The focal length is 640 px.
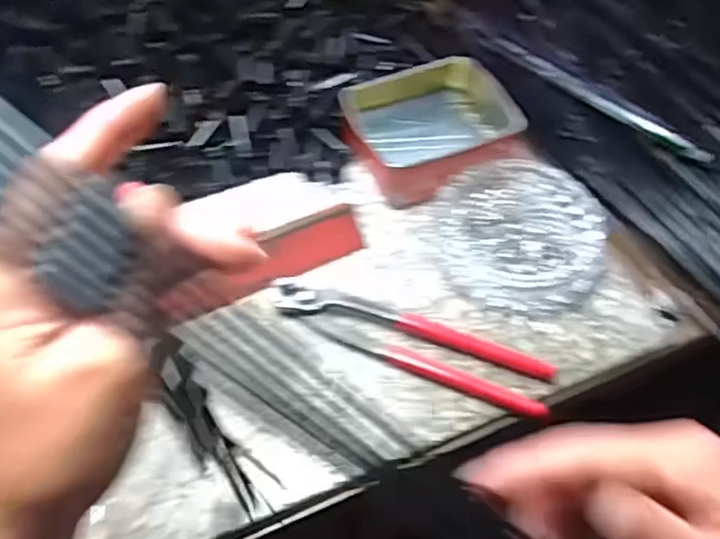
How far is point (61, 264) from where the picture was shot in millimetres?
177

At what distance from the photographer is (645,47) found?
0.57 m

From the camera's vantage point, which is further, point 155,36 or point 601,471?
point 155,36

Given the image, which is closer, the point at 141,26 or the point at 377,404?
the point at 377,404

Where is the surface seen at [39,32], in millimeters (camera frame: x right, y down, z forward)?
(-265, -196, 525)

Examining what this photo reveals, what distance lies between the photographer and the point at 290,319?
1.488ft

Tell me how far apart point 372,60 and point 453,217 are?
17.2 centimetres

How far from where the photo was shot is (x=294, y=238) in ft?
1.54

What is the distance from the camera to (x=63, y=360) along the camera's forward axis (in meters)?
0.17

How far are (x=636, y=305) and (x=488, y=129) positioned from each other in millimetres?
191

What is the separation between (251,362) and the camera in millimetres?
441

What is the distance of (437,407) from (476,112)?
273 mm

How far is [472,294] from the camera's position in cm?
46.3

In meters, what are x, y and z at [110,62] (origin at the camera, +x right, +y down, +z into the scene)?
(-0.207, -0.172, 0.529)

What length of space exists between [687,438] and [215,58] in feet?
1.57

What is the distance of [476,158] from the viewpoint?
50.7 cm

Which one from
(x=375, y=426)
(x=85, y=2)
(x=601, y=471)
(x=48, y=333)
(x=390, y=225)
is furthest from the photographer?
(x=85, y=2)

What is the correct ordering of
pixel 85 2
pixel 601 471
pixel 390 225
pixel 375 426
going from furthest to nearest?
pixel 85 2
pixel 390 225
pixel 375 426
pixel 601 471

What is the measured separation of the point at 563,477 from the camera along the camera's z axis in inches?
8.55

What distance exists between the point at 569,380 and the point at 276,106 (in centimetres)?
32.2

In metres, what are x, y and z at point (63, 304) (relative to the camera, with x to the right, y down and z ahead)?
(-0.083, 0.010, 0.177)

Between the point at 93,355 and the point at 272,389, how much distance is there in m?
0.27

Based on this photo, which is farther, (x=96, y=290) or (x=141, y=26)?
(x=141, y=26)
